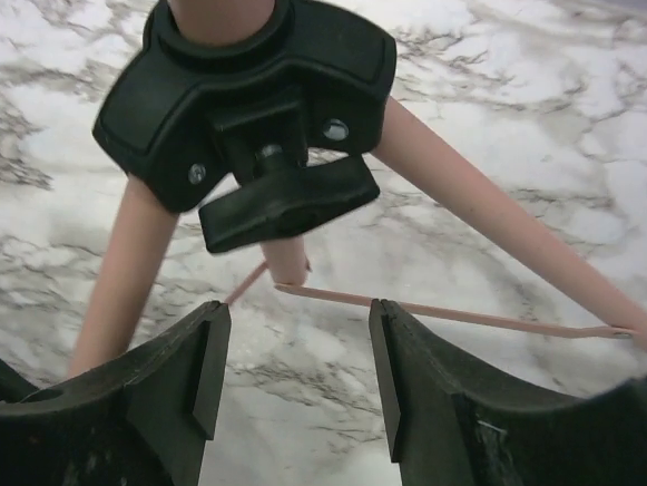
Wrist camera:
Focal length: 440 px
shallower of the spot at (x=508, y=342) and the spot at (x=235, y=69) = the spot at (x=235, y=69)
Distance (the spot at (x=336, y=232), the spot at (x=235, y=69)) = 8.9 in
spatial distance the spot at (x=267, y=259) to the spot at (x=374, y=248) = 4.9 in
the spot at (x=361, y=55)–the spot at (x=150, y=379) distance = 2.9 in
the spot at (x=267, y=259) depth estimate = 7.5 in
